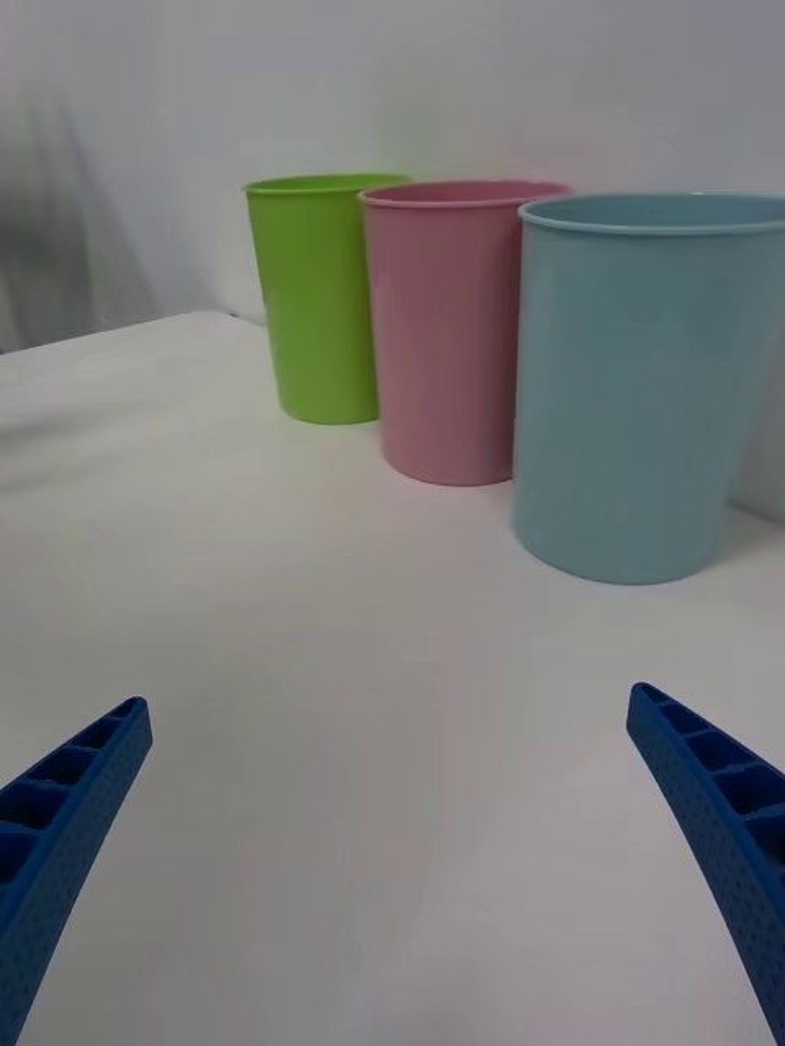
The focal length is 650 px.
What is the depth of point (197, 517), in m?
0.529
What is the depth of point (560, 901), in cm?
26.1
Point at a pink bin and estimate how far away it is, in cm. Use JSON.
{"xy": [455, 327], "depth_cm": 47.6}
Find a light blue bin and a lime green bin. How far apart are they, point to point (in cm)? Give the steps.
Light blue bin: at (641, 384), depth ≈ 35.7 cm
Lime green bin: at (322, 296), depth ≈ 59.7 cm
Offset across the image ≈ 24.2 cm
Depth offset = 59.7 − 35.7 = 24.0 cm
Distance = √(offset across the image² + depth offset²) = √(24.2² + 24.0²) = 34.1 cm
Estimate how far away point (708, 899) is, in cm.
25.8
